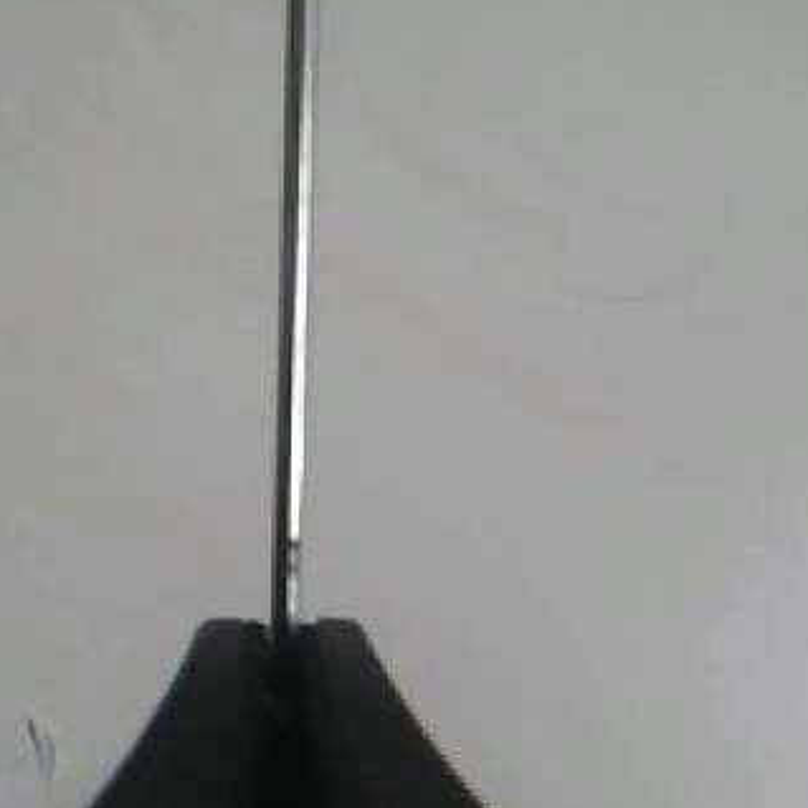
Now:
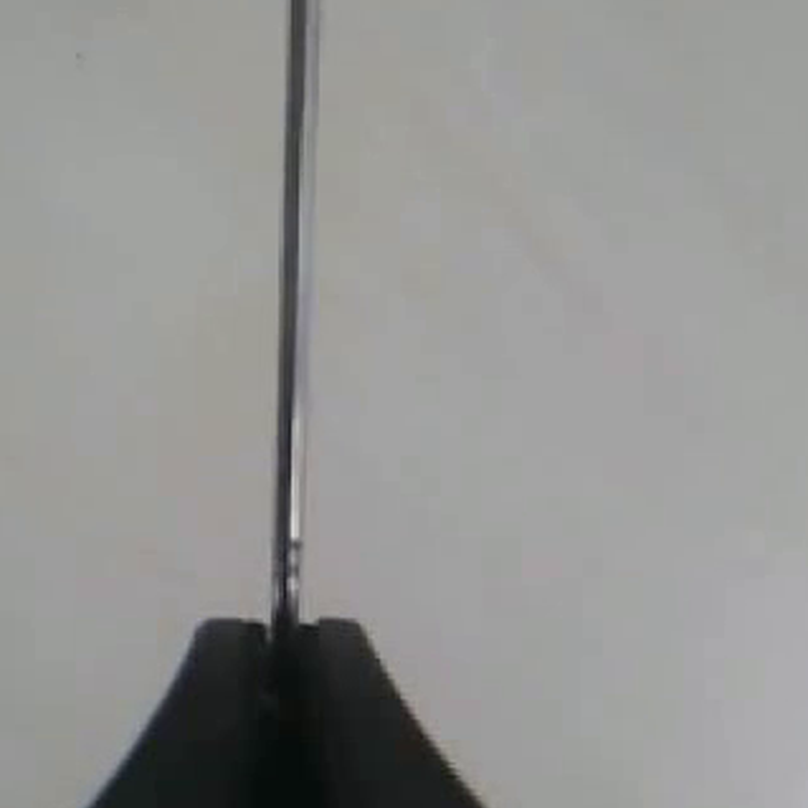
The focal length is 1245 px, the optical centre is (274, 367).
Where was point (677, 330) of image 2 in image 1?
[359, 235]
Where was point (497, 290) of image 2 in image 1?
[207, 234]
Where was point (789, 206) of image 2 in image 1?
[415, 119]
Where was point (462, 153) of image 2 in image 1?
[149, 131]
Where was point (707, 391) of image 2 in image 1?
[397, 279]
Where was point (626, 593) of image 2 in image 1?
[382, 463]
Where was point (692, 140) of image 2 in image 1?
[326, 84]
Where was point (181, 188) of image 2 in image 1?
out of view
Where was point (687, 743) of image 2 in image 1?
[469, 581]
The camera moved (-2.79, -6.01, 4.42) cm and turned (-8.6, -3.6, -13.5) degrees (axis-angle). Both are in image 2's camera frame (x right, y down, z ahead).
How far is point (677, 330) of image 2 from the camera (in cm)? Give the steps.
Same point in image 1: (359, 235)
Lens distortion: small
Without the rotation = (359, 235) rotated by (8.6, 3.6, 13.5) degrees = (493, 76)
Parallax in y = 76 − 330 = -254 px
Pixels from centre = 76 − 367 = -291 px
Depth = (focal length × move down − pixels from centre × move ahead) ÷ parallax = (1245 × (-6.01) − (-291) × 4.42) ÷ (-254) = (-7482.45 − (-1286.22)) ÷ (-254) = -6196.23 ÷ (-254) = 24.4 cm
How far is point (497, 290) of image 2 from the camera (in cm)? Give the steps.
Same point in image 1: (207, 234)
Lens distortion: small
Without the rotation = (207, 234) rotated by (8.6, 3.6, 13.5) degrees = (340, 39)
Parallax in y = 39 − 290 = -251 px
Pixels from centre = 39 − 367 = -328 px
Depth = (focal length × move down − pixels from centre × move ahead) ÷ parallax = (1245 × (-6.01) − (-328) × 4.42) ÷ (-251) = (-7482.45 − (-1449.76)) ÷ (-251) = -6032.69 ÷ (-251) = 24.0 cm
